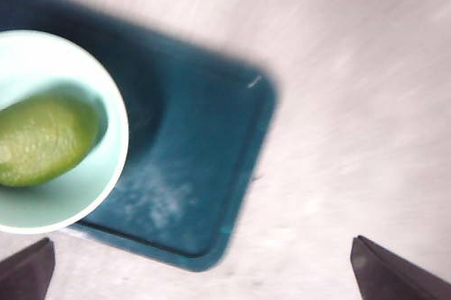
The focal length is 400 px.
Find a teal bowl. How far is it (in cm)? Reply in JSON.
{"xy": [7, 66], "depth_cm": 25.4}
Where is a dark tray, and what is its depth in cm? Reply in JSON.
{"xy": [200, 107], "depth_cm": 30.4}
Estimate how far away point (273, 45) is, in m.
0.307
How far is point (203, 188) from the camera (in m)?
0.308
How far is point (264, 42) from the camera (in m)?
0.306
